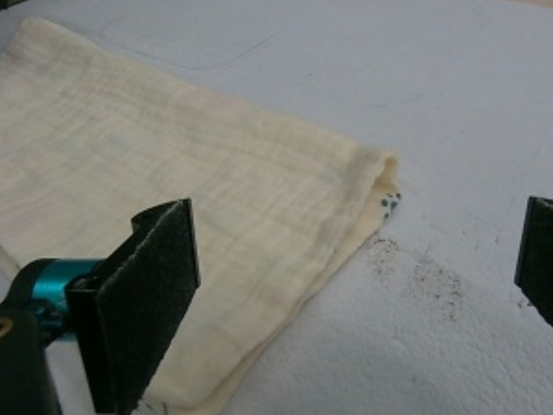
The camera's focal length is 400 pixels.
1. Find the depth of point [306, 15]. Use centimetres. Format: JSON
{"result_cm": 33.2}
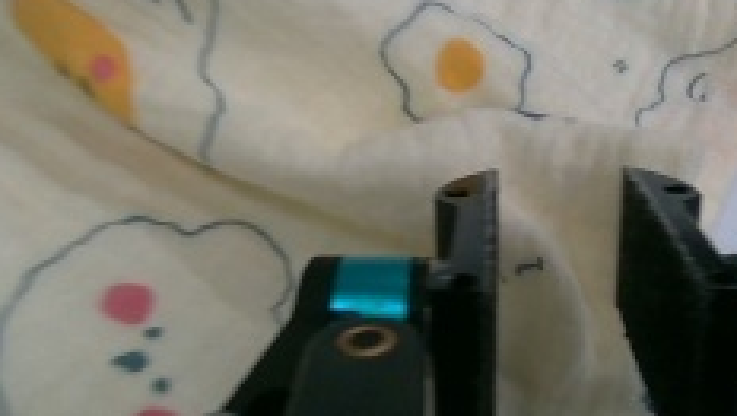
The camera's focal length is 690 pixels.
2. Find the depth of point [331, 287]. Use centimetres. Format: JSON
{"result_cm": 7.9}
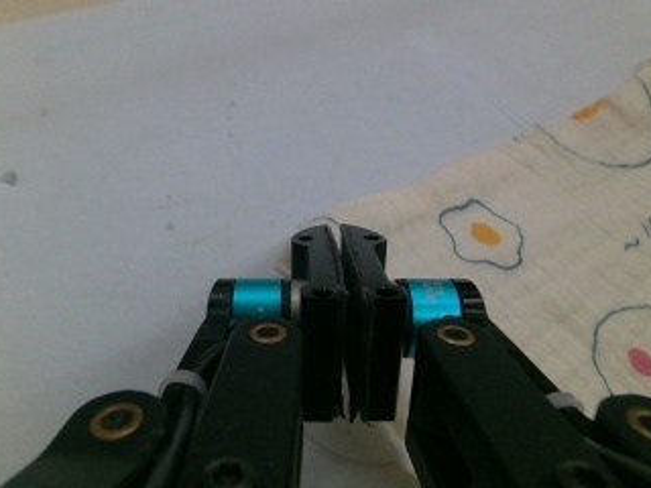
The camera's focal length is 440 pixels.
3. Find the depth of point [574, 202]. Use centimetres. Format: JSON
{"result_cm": 17.9}
